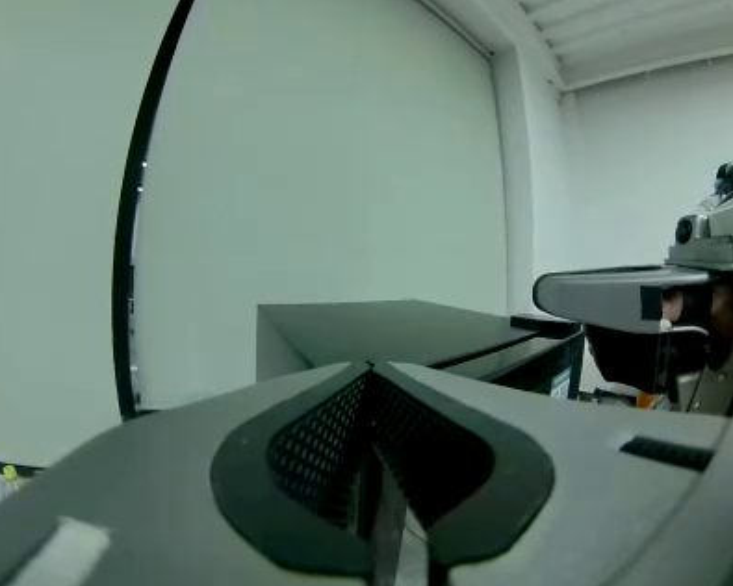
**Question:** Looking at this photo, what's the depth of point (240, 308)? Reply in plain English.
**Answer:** Looks like 774mm.

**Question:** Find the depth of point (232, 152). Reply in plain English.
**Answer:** Estimated at 679mm.

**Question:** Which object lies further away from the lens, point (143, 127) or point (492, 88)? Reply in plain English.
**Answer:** Point (492, 88), it's more distant.

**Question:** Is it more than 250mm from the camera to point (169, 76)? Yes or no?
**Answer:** yes

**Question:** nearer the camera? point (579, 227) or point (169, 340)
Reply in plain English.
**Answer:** Closer: point (169, 340)

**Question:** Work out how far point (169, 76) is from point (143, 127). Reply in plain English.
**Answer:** About 169mm, straight-line.

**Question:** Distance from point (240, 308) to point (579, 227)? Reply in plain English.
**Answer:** Around 2367mm.

